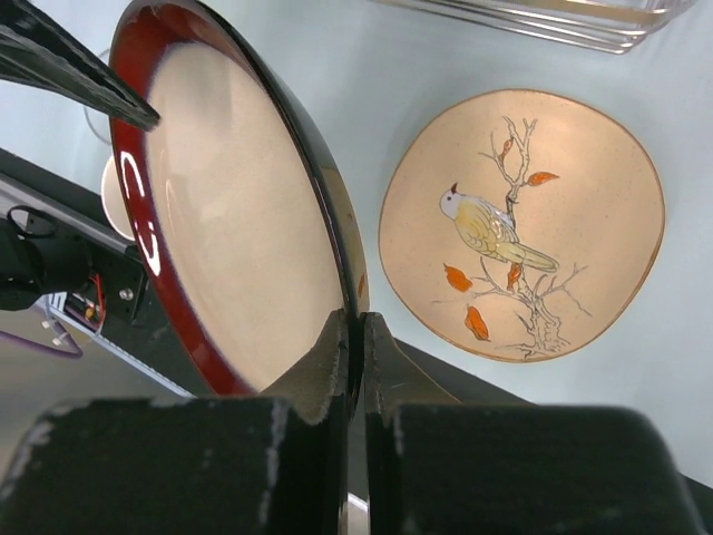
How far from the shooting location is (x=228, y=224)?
19.9 cm

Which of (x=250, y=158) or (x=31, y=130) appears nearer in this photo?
(x=250, y=158)

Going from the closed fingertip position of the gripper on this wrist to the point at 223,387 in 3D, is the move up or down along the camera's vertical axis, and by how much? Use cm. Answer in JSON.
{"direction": "down", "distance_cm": 5.1}

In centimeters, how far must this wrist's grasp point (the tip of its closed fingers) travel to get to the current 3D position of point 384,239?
22.4

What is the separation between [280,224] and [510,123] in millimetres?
239

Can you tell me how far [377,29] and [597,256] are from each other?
260 mm

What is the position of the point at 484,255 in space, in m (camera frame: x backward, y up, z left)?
(-0.354, 0.012, -0.099)

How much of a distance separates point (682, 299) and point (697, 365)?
0.163ft

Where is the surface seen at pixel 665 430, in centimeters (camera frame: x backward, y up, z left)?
(-32.7, -12.2, -23.1)

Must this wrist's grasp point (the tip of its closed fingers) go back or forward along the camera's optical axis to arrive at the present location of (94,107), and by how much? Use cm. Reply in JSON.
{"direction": "back", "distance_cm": 1.9}

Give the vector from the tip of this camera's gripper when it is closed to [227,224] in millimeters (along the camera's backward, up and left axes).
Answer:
(-51, 38, 60)

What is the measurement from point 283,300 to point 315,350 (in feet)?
0.268

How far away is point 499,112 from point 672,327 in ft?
0.673

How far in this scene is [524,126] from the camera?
12.95 inches

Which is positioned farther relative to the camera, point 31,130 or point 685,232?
point 31,130

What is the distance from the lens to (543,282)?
1.111 feet

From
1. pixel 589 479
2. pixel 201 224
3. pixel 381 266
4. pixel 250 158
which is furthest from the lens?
pixel 381 266

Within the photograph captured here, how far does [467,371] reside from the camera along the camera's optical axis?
37.8 cm

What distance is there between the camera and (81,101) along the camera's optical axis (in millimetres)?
130

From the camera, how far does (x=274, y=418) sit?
35 millimetres

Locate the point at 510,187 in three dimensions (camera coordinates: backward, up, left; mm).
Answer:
(-341, 65, -117)

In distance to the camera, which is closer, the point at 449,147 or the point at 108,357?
the point at 449,147

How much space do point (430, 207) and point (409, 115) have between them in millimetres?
82

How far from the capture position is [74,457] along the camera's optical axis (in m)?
0.032

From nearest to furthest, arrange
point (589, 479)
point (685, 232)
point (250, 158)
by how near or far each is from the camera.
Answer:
point (589, 479) → point (250, 158) → point (685, 232)

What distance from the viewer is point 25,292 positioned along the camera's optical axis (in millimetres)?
432

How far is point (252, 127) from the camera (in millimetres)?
159
